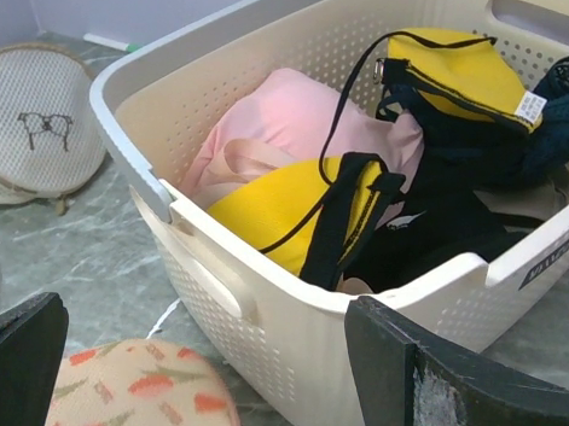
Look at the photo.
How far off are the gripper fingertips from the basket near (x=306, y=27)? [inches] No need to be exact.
It's 14 in.

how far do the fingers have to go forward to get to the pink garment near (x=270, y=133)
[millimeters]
Approx. 236 mm.

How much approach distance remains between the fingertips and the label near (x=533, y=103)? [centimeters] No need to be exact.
Approximately 23 cm.

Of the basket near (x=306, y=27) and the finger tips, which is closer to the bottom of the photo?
The finger tips are nearer the bottom of the photo than the basket near (x=306, y=27).

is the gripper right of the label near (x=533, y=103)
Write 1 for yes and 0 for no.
0

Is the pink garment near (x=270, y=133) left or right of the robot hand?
The answer is right.

